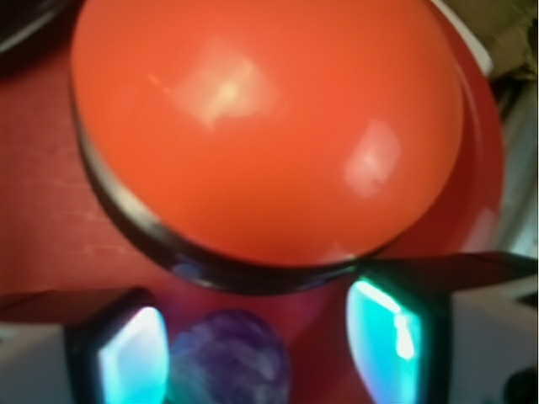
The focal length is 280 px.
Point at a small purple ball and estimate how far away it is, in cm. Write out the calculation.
Position in the image: (230, 358)
Edge pixels: (170, 356), (289, 356)
Size in the image = 289 - 170 = 119 px
True size: about 2.5 cm
Depth = focal length * true size / size in the image = 280 * 2.5 / 119 = 5.9 cm
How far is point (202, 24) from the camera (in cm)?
4.2
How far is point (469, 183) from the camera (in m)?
0.07
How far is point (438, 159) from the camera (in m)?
0.05
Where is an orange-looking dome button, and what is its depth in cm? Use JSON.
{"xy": [262, 127], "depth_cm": 4.3}
